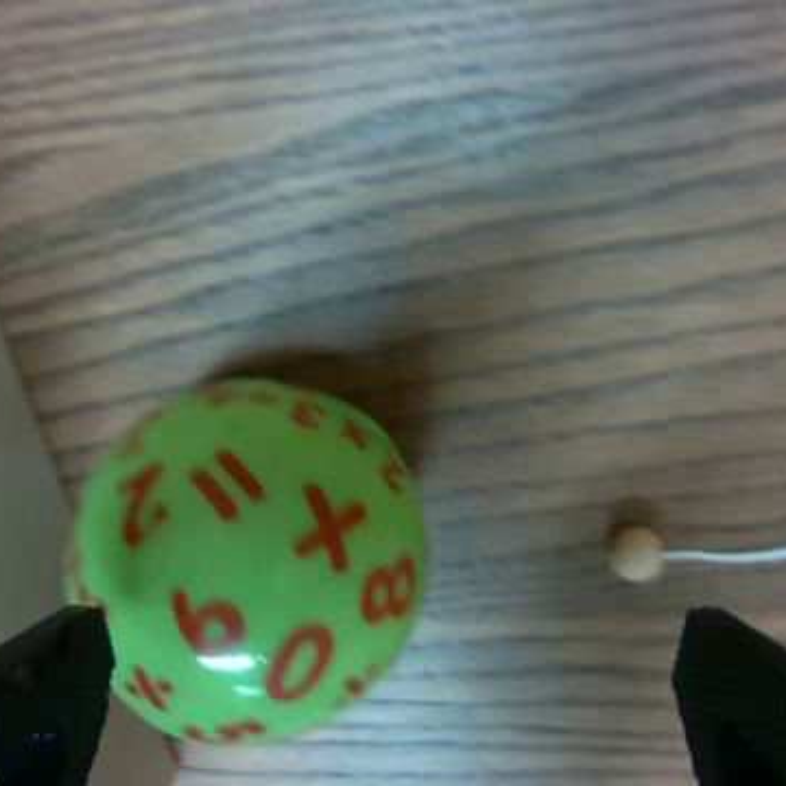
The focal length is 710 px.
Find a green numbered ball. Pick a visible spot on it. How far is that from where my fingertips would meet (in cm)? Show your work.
Where the fingertips would meet: at (381, 650), depth ≈ 9.5 cm
Green numbered ball: at (249, 546), depth ≈ 10.7 cm
Forward = object depth − fingertip depth = 10.7 − 9.5 = 1.2 cm
Right of the fingertips ≈ -2.0 cm
Down from the fingertips ≈ -1.1 cm
Straight-line distance = √(forward² + right² + down²) = √(1.2² + (-2.0)² + (-1.1)²) = 2.6 cm
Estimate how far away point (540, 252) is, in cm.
15.2
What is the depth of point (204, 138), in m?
0.151
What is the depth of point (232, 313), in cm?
16.0
